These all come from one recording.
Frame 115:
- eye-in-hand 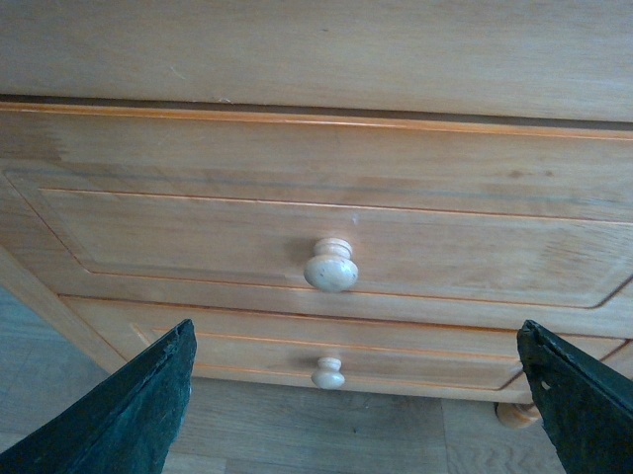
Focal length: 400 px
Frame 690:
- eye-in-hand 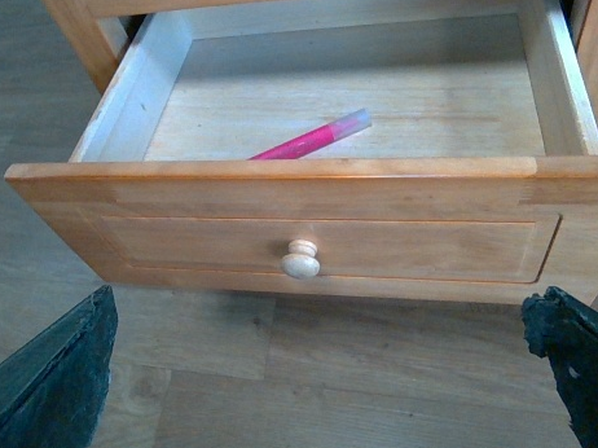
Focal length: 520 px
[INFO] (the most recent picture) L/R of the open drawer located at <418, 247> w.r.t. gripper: right
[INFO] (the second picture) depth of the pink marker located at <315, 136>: 42.7 centimetres
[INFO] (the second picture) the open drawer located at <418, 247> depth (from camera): 31.2 centimetres
